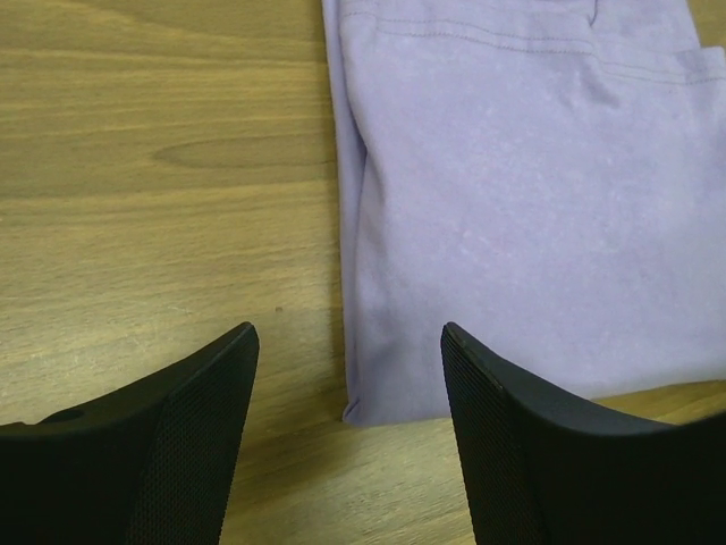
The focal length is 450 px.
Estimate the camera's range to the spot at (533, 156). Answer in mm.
221
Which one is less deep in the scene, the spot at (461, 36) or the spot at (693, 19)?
spot at (461, 36)
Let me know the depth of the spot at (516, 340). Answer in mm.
197
